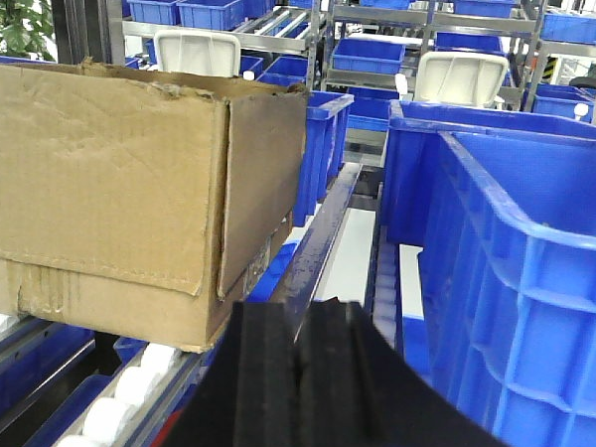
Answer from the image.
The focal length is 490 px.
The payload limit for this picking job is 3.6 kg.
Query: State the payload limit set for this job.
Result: 3.6 kg
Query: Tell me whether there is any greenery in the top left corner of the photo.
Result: Yes, some green leaves show in the top left corner.
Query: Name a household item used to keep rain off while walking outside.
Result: An umbrella
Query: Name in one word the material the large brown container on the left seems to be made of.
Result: Cardboard
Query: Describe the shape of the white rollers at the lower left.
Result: The white rollers are cylindrical.
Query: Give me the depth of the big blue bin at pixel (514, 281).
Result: 23.3 cm
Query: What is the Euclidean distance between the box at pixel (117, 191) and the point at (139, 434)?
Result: 16.8 cm
